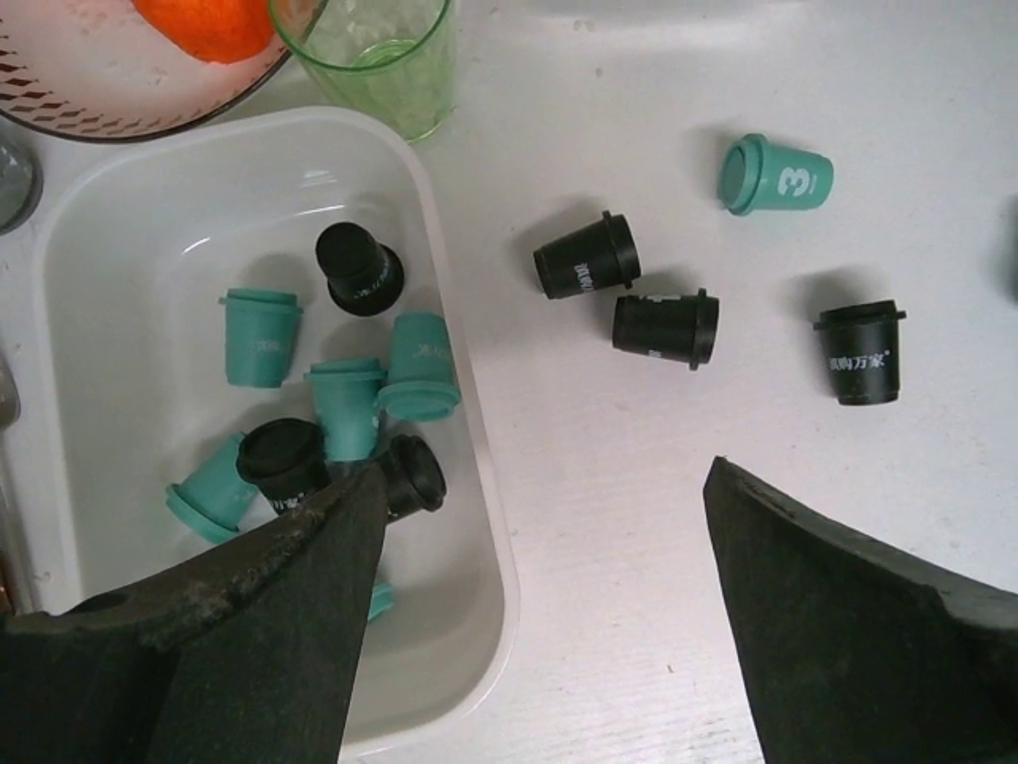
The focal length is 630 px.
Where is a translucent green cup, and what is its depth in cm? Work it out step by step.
Pixel: (352, 40)
Edges: (307, 70), (454, 70)
Size in the image = 454 - 307 = 147 px
True size ≈ 6.4 cm
Depth = focal length * true size / size in the image = 630 * 6.4 / 147 = 27.4 cm
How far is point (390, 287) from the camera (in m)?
0.287
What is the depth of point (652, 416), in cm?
29.1
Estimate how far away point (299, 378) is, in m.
0.297
